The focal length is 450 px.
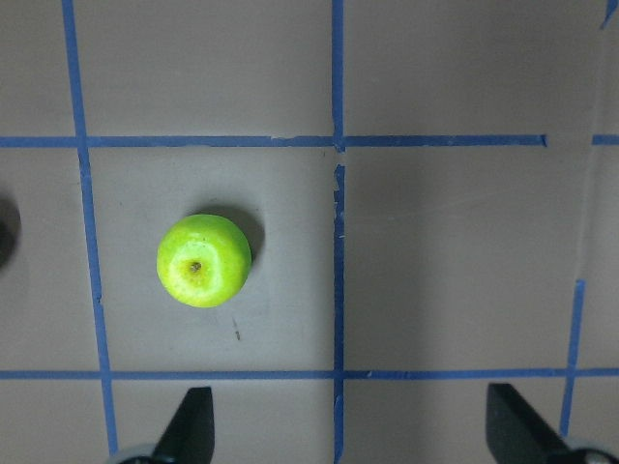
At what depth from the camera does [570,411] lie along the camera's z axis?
47.4 centimetres

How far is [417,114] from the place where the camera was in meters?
0.411

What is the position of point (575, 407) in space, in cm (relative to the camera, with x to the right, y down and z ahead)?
(27.9, 18.4, 47.3)

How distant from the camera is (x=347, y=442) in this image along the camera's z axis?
1.574 feet

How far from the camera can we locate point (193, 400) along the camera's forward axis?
13.5cm

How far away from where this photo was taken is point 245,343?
45.7 cm

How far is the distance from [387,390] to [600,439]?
24.0 centimetres

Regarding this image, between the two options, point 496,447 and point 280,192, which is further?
point 280,192

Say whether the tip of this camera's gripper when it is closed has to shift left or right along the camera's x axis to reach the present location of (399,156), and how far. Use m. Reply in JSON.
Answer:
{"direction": "right", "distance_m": 0.070}

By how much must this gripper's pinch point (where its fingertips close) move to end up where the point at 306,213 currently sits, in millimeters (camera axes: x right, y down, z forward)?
(-18, -77, 269)

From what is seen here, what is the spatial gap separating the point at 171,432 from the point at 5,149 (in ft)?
1.343

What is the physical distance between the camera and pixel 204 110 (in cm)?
41.0

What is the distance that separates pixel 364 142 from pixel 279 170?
0.083 m

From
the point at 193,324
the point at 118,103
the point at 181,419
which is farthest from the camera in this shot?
the point at 193,324

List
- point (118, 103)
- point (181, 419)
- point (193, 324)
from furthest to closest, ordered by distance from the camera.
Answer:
point (193, 324), point (118, 103), point (181, 419)

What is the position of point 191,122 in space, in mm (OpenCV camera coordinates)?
(-111, -103, 412)

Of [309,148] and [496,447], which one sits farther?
[309,148]

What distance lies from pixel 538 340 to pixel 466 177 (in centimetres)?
18.6

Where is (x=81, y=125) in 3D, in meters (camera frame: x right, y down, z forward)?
(-0.212, -0.100, 0.412)

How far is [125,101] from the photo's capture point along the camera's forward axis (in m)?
0.408

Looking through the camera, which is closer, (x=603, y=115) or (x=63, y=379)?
(x=603, y=115)

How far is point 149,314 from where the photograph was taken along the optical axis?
45.0cm

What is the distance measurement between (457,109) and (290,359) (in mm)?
292

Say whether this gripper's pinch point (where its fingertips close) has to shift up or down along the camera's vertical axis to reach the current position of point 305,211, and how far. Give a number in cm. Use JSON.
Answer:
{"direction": "up", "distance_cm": 7.9}

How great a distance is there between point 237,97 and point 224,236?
0.424 feet

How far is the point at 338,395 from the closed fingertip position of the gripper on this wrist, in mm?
328

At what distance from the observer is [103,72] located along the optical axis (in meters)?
0.402
